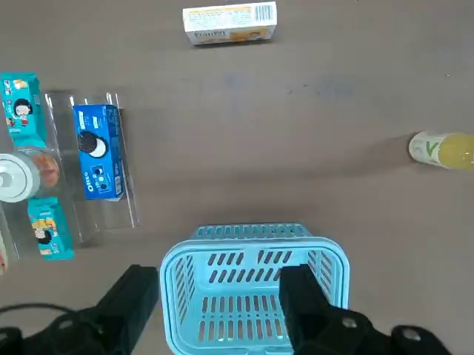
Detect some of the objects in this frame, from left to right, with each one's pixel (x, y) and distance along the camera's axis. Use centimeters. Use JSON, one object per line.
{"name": "teal snack packet", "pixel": [21, 92], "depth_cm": 46.2}
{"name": "clear jar with white lid", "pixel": [26, 174], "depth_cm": 44.2}
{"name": "teal snack packet", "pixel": [47, 217], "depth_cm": 50.4}
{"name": "clear plastic tray", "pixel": [87, 220], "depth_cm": 63.4}
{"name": "blue cookie box", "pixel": [102, 177], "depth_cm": 53.4}
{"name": "light blue plastic basket", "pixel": [219, 286], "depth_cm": 67.6}
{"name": "white cardboard box", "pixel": [250, 21], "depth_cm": 47.7}
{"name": "yellow drink bottle", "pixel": [455, 151], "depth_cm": 49.2}

